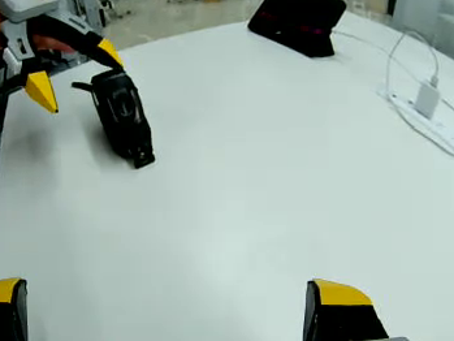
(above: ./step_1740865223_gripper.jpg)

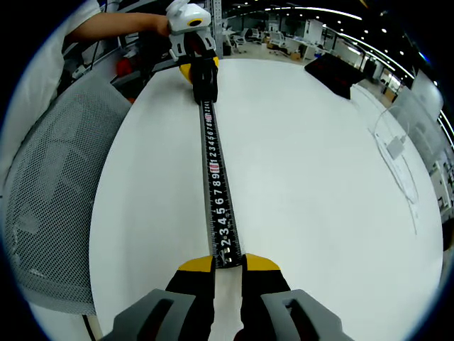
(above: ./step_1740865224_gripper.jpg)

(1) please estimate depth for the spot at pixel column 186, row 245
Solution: 0.130 metres
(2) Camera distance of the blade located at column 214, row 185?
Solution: 0.159 metres
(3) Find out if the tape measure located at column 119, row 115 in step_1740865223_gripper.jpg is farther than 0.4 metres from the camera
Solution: no
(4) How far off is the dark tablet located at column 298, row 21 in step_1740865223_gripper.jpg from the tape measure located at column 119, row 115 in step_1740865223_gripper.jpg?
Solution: 0.467 metres
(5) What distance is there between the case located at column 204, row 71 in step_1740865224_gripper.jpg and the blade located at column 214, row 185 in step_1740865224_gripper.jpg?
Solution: 0.221 metres
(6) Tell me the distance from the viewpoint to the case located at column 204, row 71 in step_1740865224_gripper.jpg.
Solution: 0.225 metres
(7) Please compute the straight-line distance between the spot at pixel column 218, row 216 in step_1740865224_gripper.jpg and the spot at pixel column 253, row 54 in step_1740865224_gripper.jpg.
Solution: 3.840 metres
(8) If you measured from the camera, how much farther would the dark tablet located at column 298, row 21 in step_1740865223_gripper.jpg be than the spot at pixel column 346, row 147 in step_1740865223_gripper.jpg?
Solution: 0.226 metres
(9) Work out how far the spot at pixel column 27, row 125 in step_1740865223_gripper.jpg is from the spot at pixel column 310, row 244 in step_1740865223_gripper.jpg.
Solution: 0.414 metres
